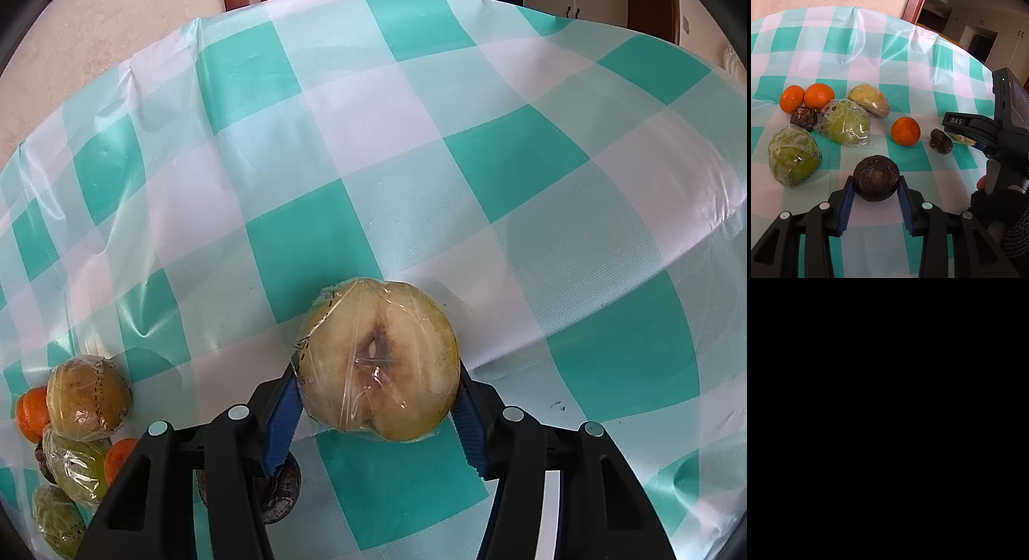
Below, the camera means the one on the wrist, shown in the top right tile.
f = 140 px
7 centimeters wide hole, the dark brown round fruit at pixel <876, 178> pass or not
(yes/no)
Yes
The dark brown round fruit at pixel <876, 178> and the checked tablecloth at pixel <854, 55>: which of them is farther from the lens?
The checked tablecloth
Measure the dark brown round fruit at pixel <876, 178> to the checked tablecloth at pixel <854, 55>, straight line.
Approx. 22.7 centimeters
